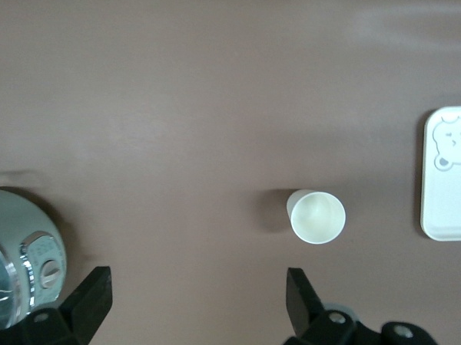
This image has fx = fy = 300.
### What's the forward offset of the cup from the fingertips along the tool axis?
329 mm

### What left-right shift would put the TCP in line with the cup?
175 mm to the right

